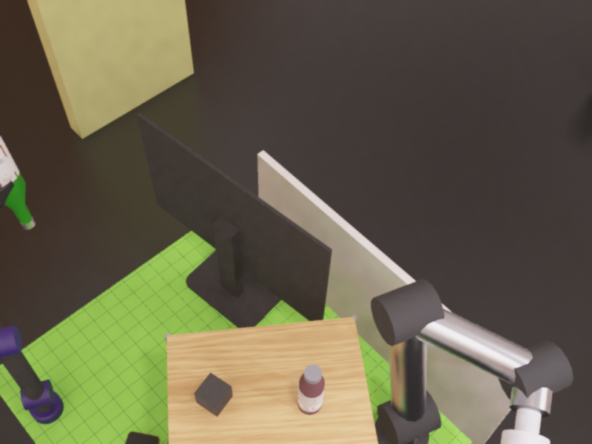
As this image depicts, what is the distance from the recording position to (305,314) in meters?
1.596

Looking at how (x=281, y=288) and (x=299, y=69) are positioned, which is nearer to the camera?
(x=281, y=288)

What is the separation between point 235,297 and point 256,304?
0.055m

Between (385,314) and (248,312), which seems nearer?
(385,314)

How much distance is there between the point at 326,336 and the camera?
4.558ft

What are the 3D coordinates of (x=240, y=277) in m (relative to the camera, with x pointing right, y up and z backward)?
(-0.131, -0.131, -1.696)

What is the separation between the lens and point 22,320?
2.668m

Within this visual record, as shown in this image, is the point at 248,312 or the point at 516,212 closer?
the point at 248,312

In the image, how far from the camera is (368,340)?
2.031 meters

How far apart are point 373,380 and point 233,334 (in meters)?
0.426

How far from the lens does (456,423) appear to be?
1.905 m

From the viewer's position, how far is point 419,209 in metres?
3.005

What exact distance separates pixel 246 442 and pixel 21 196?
2.636ft

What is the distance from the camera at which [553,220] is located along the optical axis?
9.811ft

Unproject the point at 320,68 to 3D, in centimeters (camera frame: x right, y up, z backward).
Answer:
(12.1, 74.8, -347.6)

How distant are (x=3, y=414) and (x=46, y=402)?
1.111 metres

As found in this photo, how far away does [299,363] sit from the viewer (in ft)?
4.446
